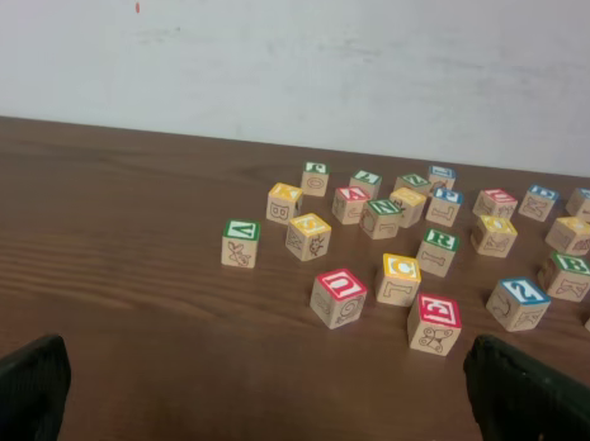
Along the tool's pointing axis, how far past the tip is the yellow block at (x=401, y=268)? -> 21.5 cm
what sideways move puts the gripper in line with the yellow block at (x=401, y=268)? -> right 11.3 cm
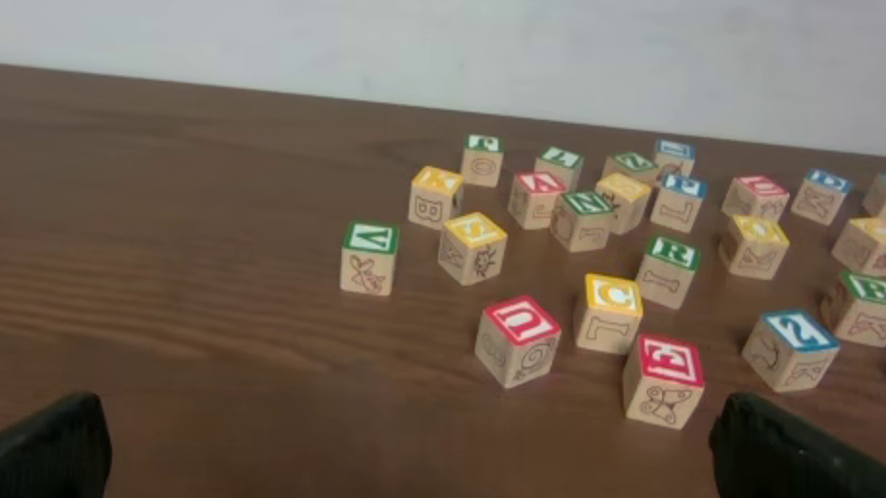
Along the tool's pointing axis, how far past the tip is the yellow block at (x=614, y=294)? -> 21.5 cm
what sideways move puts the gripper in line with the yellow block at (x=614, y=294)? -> right 11.4 cm
